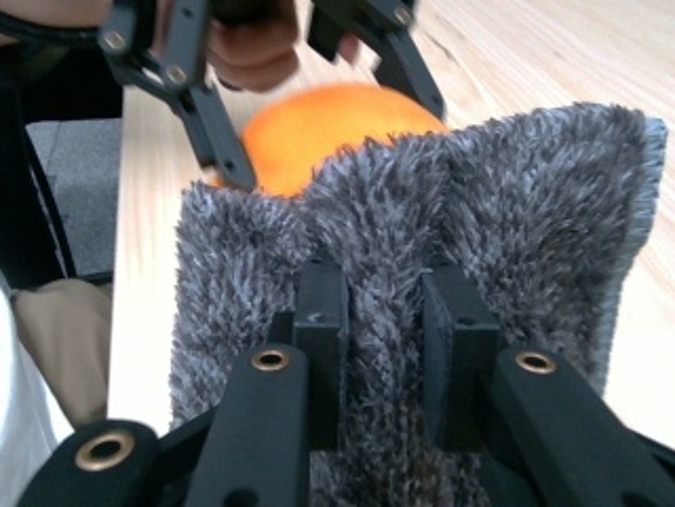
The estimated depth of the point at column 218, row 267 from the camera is 8.6 cm.
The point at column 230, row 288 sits 8.7 cm from the camera.
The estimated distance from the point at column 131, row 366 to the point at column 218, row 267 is 14.3 cm.
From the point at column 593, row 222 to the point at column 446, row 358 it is 4.3 cm.
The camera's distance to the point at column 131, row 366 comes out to 20.2 cm.
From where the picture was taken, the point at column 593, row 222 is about 8.9 cm away.
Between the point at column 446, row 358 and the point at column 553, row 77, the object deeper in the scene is the point at column 553, row 77.
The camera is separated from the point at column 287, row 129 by 14.7 cm.
